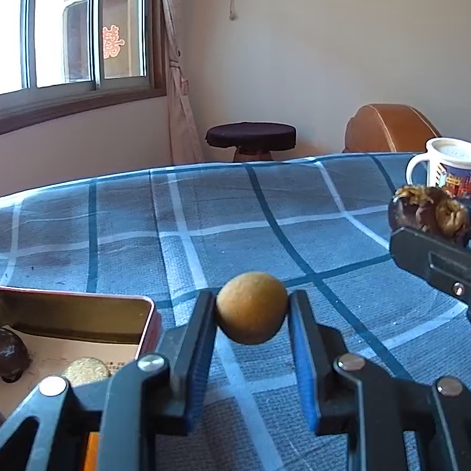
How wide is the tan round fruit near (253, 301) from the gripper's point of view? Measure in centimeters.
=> Roughly 2.4 centimeters.
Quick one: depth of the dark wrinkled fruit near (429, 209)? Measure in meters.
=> I'd say 0.126 meters.
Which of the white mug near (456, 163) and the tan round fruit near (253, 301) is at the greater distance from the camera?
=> The white mug is further.
